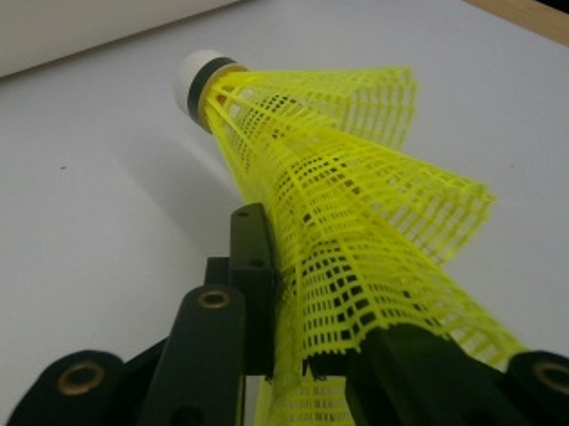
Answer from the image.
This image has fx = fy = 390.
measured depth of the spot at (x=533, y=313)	15.4 cm
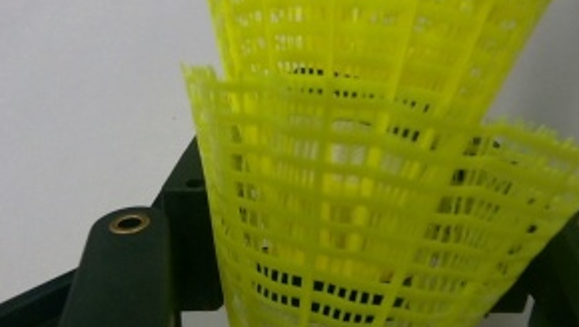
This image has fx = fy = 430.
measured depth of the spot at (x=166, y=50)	21.1 cm
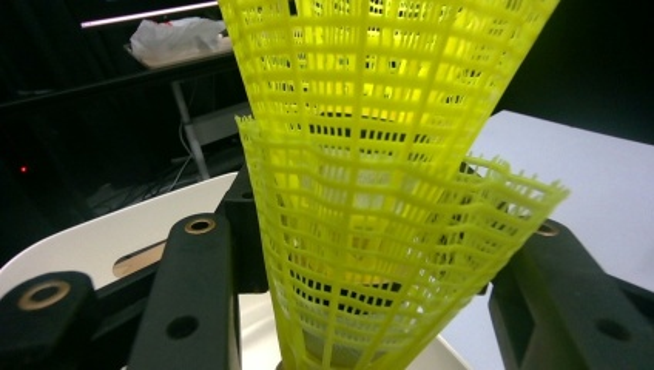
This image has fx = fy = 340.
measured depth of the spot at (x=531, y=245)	7.1 cm
